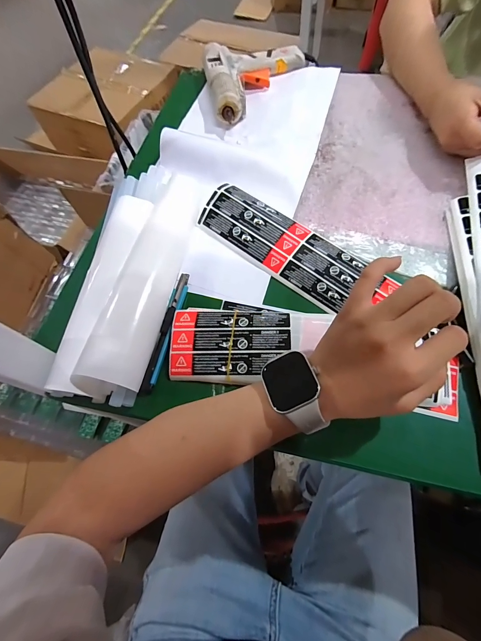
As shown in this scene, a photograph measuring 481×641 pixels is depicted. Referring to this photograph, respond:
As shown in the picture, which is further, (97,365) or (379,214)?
(379,214)

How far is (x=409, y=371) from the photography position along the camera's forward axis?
0.617ft

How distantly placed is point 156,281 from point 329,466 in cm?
41.2

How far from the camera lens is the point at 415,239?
0.347 metres

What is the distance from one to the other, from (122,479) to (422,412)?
0.876ft

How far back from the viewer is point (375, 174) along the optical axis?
0.387m

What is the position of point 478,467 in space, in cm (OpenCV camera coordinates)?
(20.1, 12.4, 24.5)

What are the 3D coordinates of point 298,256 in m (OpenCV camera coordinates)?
(0.066, -0.071, 0.347)

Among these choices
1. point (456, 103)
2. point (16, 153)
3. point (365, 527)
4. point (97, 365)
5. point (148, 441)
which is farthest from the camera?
point (16, 153)

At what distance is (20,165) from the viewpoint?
155.9cm

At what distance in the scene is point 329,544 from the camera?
407mm

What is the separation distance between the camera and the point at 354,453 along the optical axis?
10.44 inches

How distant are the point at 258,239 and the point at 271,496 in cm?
72.5

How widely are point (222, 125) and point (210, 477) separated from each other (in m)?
0.487

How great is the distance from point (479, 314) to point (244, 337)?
22.7 cm

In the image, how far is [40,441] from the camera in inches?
30.66

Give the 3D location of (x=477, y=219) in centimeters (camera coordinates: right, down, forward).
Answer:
(25.5, -10.8, 32.4)

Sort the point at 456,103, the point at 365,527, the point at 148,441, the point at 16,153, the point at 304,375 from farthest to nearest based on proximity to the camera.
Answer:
the point at 16,153 → the point at 365,527 → the point at 456,103 → the point at 148,441 → the point at 304,375

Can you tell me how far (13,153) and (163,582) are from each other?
1848 mm

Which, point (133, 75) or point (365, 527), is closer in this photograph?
point (365, 527)

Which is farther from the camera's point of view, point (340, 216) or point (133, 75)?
point (133, 75)

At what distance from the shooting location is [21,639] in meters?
0.160

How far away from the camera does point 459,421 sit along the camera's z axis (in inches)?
10.44
